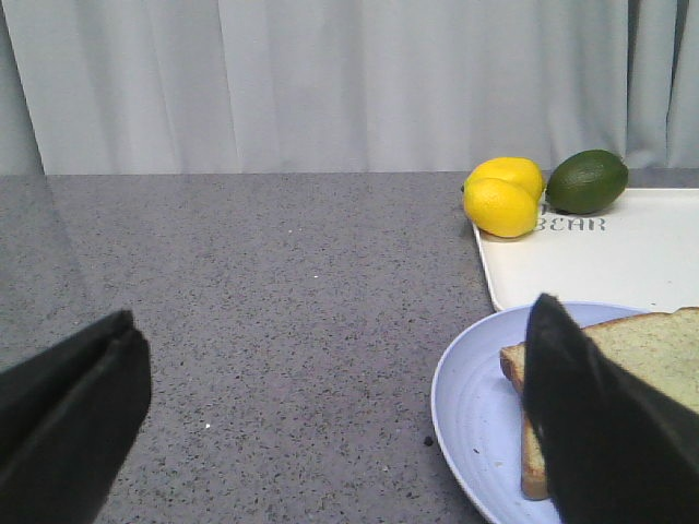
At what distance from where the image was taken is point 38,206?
0.684 metres

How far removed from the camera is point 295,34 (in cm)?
66.8

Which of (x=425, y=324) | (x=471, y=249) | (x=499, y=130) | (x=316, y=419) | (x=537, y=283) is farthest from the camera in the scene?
(x=499, y=130)

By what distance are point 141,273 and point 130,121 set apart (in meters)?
0.295

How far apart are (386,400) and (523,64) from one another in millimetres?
493

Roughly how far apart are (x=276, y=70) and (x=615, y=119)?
440mm

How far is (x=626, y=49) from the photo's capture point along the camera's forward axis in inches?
25.52

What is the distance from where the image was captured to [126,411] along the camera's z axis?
3.48 inches

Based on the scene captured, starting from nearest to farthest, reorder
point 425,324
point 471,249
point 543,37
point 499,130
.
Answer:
point 425,324
point 471,249
point 543,37
point 499,130

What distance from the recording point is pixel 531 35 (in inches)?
26.04

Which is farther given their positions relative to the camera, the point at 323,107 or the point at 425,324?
the point at 323,107

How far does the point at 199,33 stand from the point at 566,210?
1.601ft

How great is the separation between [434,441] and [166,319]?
0.250m

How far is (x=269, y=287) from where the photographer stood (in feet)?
1.634

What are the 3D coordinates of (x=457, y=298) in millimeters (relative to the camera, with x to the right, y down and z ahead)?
(94, 53, 471)

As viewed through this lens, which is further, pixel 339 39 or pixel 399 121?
pixel 399 121

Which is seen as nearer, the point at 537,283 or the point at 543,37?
the point at 537,283

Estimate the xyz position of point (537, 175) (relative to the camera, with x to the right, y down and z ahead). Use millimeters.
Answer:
(204, -68, 586)

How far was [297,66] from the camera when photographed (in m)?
0.687

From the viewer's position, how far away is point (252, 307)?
1.543ft

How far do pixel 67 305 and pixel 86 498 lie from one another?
18.14 inches

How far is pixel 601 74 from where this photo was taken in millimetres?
674

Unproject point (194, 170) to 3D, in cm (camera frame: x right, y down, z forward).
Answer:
(-22.1, -9.5, 76.5)
